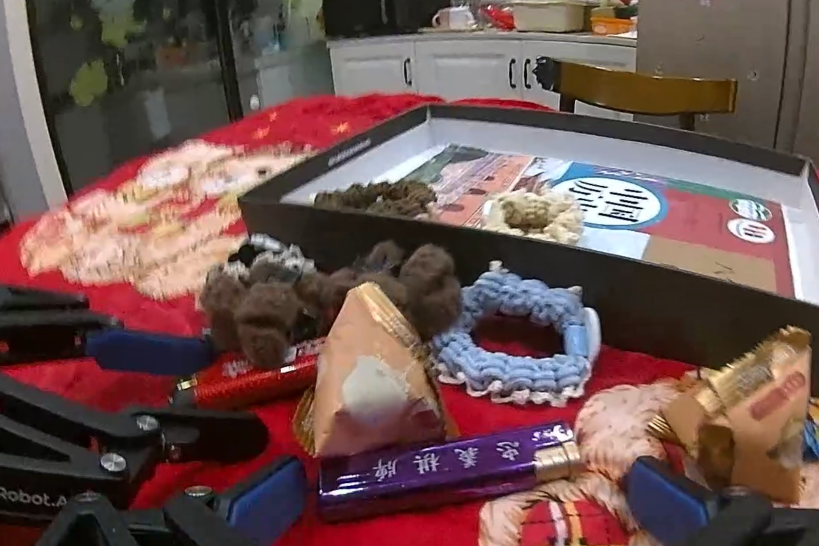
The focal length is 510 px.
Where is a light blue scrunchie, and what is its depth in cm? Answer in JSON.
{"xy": [505, 376], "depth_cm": 18.2}
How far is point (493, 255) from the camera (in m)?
0.209
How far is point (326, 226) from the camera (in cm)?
24.5
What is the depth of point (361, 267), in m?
0.214
